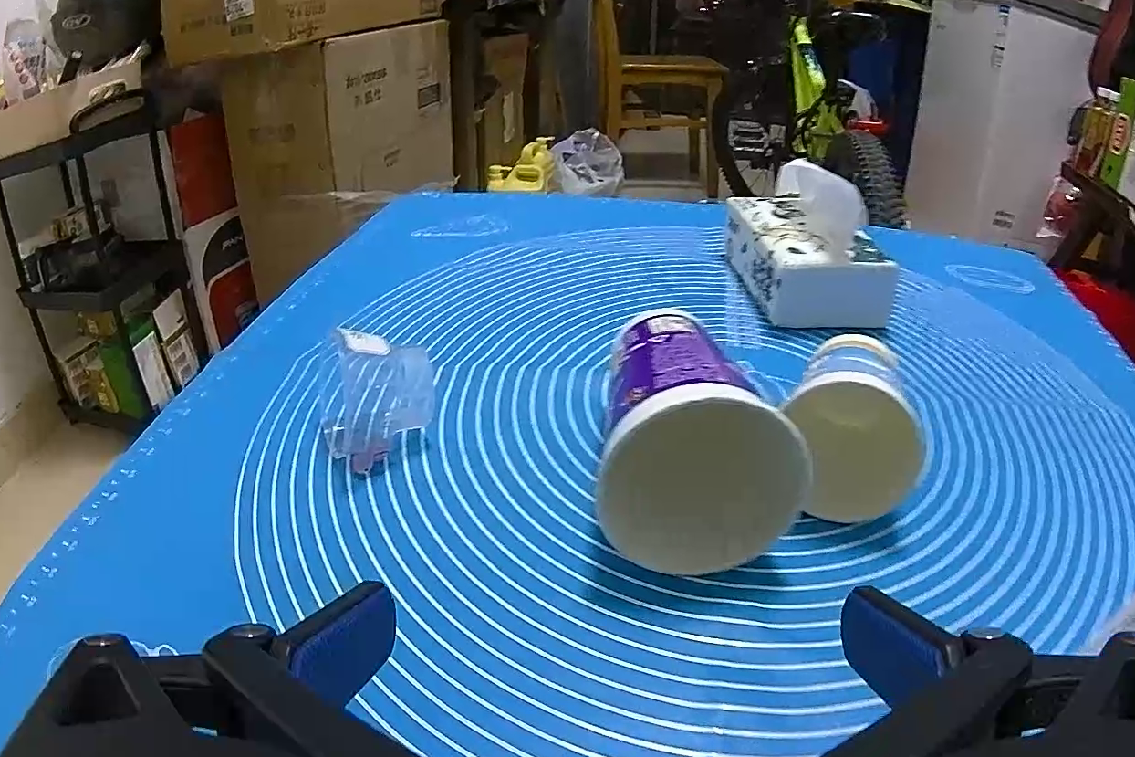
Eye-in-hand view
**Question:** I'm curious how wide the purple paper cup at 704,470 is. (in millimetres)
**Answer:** 74 mm

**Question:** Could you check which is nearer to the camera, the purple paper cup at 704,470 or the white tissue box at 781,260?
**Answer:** the purple paper cup

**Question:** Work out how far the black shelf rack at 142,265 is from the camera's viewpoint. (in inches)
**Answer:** 34.9 in

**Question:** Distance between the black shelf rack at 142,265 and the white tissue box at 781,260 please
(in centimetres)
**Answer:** 101.1 cm

